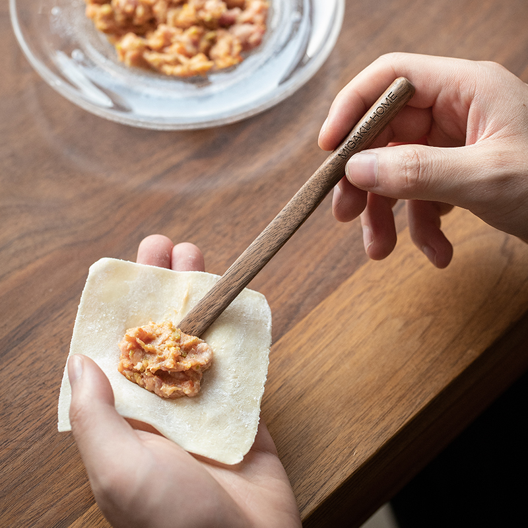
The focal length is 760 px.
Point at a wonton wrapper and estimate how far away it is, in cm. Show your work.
Position in the image: (220, 383)
Edges: (88, 280), (258, 422)
Span in the image = √((258 - 88)² + (422 - 280)²) = 222 px
Actual span ≈ 9.8 cm
Depth = focal length · actual span / span in the image = 760 · 9.8 / 222 = 33.5 cm
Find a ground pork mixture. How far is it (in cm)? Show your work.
Position in the image: (164, 360)
Edges: (119, 346), (204, 369)
Span in the image = √((204 - 119)² + (369 - 346)²) = 88 px
Actual span ≈ 3.8 cm
Depth = focal length · actual span / span in the image = 760 · 3.8 / 88 = 32.8 cm
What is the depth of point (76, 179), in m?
0.420
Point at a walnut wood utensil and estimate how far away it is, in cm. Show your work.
Position in the image: (296, 210)
Edges: (187, 332), (409, 83)
Span in the image = √((409 - 187)² + (332 - 83)²) = 334 px
Actual span ≈ 14.9 cm
Depth = focal length · actual span / span in the image = 760 · 14.9 / 334 = 33.9 cm
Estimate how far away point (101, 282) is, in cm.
33.9
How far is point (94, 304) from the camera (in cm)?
33.7
